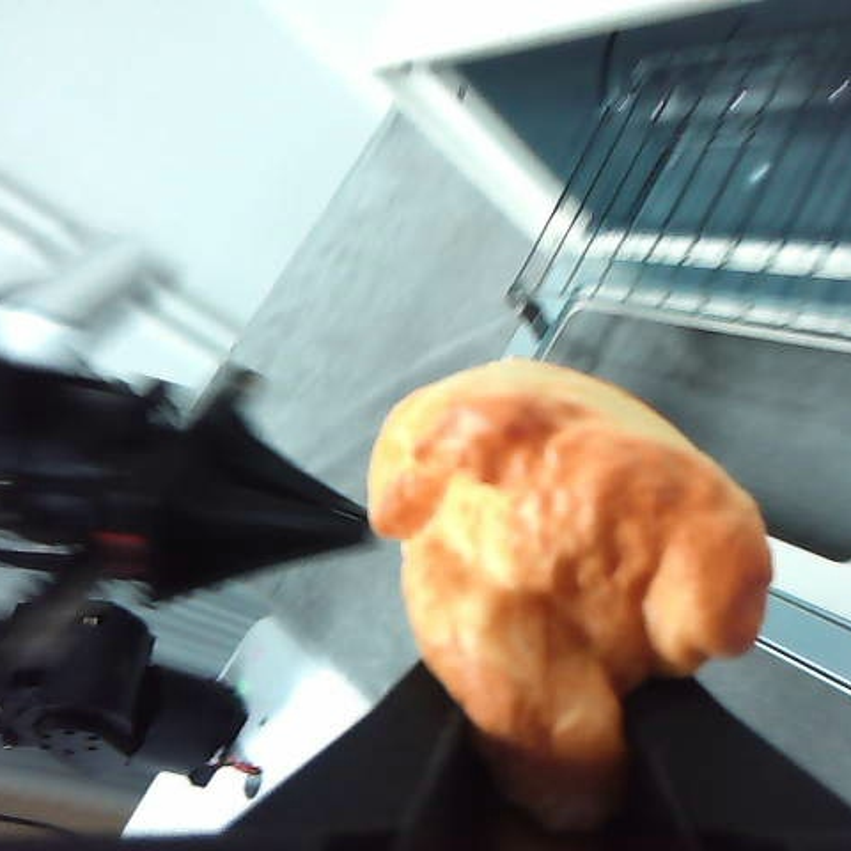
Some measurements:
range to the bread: 8 cm
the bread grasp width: 4 cm
